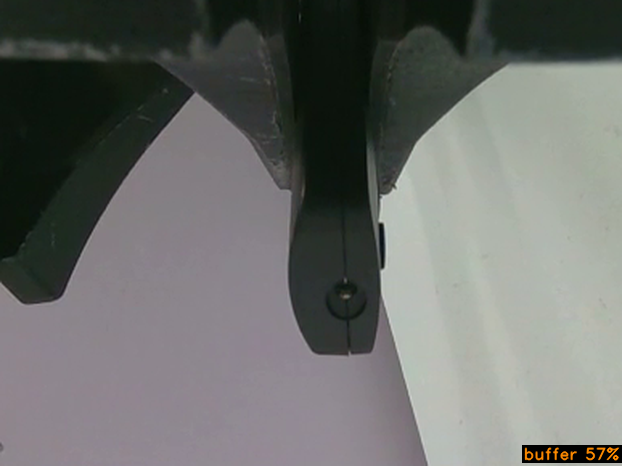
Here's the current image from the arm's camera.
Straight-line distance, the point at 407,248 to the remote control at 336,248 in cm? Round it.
50
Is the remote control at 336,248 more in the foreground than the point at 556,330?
yes
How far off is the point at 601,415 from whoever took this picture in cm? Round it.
32
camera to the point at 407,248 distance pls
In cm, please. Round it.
58
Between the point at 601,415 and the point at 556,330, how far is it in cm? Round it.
5
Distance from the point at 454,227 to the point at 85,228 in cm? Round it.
34
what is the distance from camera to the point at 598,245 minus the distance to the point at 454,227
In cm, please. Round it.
-17
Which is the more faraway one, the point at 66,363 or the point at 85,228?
point at 66,363
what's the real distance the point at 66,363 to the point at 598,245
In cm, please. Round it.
59
